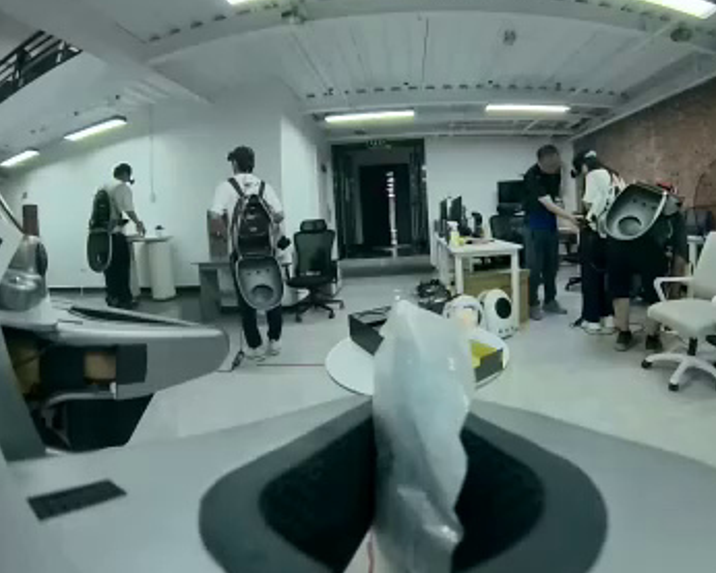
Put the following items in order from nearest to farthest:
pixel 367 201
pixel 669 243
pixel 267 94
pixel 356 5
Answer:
pixel 669 243, pixel 356 5, pixel 267 94, pixel 367 201

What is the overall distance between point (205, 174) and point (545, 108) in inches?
166.69

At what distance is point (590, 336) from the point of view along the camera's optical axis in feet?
6.690

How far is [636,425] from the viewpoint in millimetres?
1080

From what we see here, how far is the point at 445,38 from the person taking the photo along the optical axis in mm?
2286

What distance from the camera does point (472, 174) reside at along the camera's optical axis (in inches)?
178.03

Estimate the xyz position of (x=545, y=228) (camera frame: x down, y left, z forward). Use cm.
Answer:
(-50.2, -168.8, 246.7)

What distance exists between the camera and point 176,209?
3.591 m

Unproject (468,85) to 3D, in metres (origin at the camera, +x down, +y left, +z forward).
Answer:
(-2.573, -1.356, 3.322)

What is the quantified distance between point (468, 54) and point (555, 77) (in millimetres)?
1317

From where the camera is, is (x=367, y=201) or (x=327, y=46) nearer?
(x=327, y=46)

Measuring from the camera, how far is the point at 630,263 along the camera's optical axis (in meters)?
1.570

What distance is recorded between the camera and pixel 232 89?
10.523ft

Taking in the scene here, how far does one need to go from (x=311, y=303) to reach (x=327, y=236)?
0.780 m

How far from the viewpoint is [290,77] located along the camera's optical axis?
3.114 m

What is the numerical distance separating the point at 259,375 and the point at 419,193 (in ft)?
11.969

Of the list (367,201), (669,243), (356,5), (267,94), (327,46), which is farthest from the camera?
(367,201)

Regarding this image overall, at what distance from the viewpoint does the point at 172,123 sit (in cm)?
340.7

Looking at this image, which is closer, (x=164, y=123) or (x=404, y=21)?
(x=404, y=21)

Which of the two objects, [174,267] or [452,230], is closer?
[452,230]

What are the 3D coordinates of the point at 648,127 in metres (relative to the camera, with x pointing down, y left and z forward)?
(-1.930, -3.579, 2.535)

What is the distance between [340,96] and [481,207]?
275.2 cm

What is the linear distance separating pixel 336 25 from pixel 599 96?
3614 millimetres
